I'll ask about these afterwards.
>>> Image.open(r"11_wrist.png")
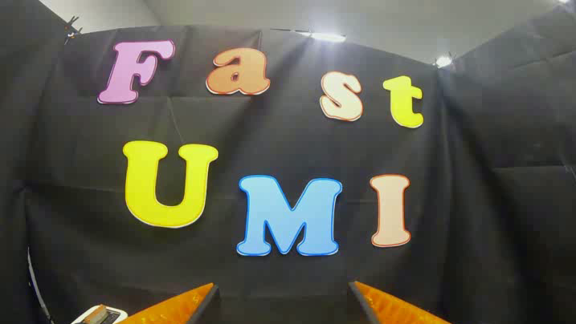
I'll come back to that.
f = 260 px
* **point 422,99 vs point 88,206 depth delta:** 29.2 centimeters
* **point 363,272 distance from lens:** 79.1 centimeters
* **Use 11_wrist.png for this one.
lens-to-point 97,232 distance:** 67.0 centimeters
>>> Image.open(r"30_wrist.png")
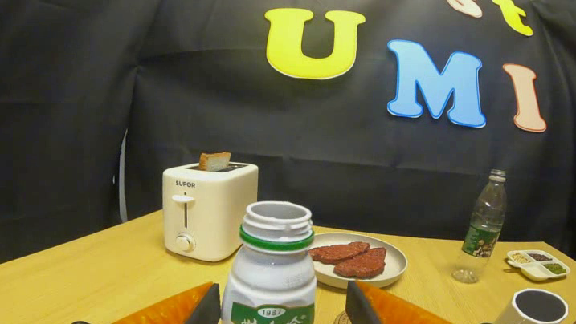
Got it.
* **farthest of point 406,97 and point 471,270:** Point 406,97
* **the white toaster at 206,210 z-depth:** 38.6 centimeters
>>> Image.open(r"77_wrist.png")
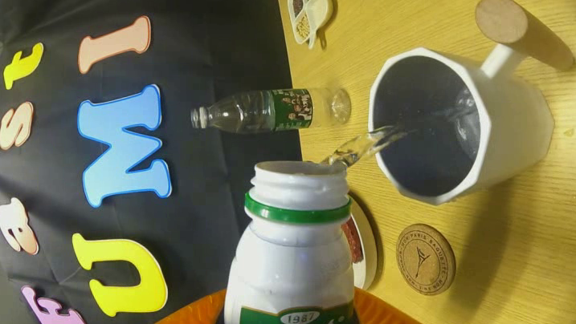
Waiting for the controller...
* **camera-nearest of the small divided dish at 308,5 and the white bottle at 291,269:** The white bottle
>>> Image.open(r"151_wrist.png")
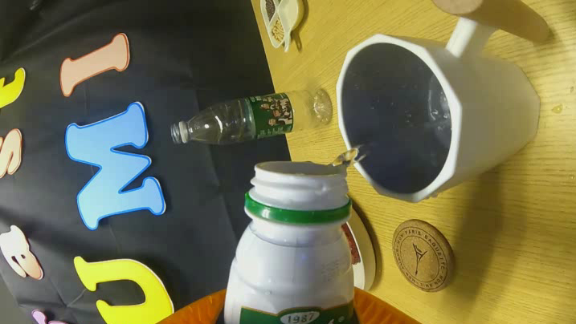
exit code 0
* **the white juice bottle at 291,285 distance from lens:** 8.5 centimeters
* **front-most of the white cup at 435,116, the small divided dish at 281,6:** The white cup
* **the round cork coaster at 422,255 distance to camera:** 22.1 centimeters
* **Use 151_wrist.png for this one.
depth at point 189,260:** 60.1 centimeters
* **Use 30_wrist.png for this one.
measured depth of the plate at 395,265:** 39.7 centimeters
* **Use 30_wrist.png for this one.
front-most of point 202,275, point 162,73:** Point 202,275
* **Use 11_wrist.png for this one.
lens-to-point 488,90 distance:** 68.9 centimeters
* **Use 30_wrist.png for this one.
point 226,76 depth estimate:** 75.2 centimeters
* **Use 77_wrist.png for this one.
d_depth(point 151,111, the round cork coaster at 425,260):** 38.9 centimeters
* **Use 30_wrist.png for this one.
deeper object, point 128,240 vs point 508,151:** Point 508,151
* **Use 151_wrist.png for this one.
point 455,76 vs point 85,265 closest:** Point 455,76
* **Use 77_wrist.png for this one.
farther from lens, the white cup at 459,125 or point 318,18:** Point 318,18
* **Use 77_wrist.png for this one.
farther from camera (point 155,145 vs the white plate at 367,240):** Point 155,145
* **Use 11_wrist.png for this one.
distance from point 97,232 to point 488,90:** 143.1 centimeters
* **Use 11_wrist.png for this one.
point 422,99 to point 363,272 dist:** 81.2 centimeters
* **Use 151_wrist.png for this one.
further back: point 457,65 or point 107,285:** Point 107,285
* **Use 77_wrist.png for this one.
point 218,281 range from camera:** 62.2 centimeters
